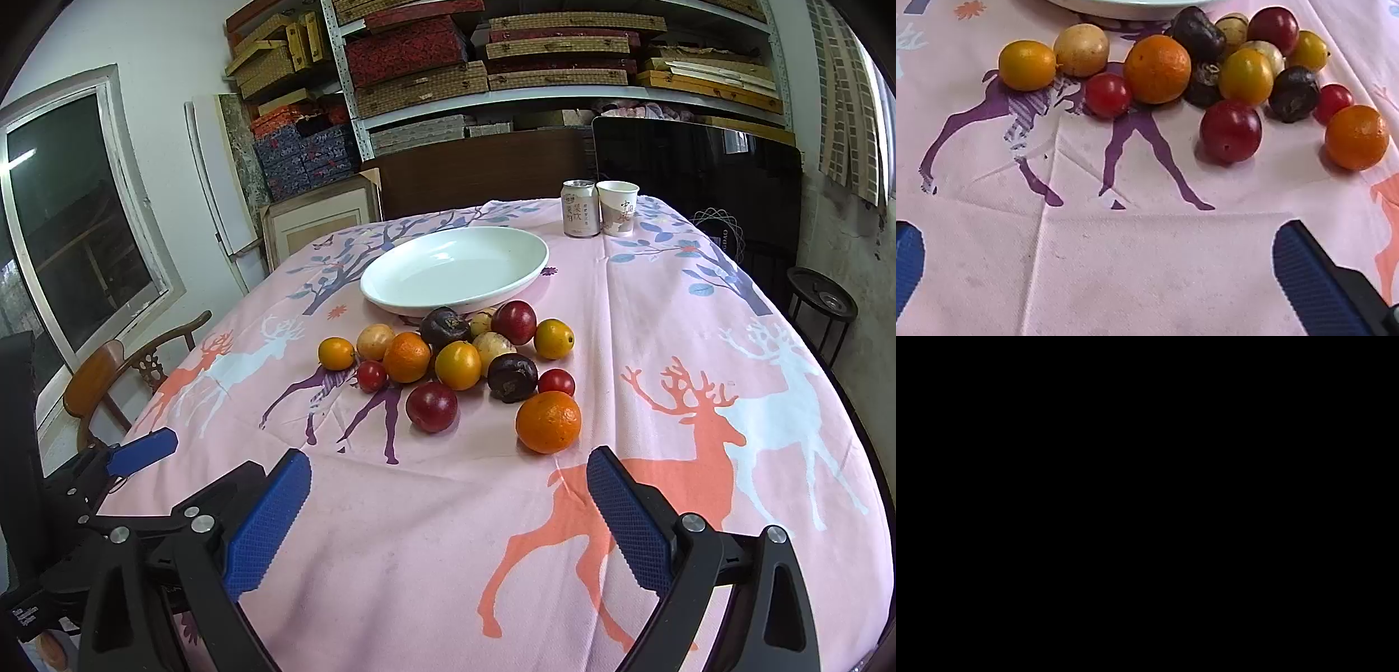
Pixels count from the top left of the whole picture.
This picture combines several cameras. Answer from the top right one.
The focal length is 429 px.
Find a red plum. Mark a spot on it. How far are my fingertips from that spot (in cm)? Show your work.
Where the fingertips would meet: at (1096, 219), depth ≈ 13.1 cm
Red plum: at (1230, 130), depth ≈ 24.3 cm
Ahead = object depth - fingertip depth = 24.3 - 13.1 = 11.2 cm
Right of the fingertips ≈ 7.9 cm
Down from the fingertips ≈ -2.1 cm
Total distance = √(ahead² + right² + down²) = √(11.2² + 7.9² + (-2.1)²) = 13.9 cm
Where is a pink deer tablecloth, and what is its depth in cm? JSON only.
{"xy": [1034, 310], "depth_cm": 18.5}
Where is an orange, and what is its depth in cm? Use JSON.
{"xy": [1356, 138], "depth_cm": 23.6}
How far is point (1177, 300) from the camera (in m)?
0.19
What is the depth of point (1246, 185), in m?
0.24
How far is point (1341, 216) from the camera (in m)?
0.22
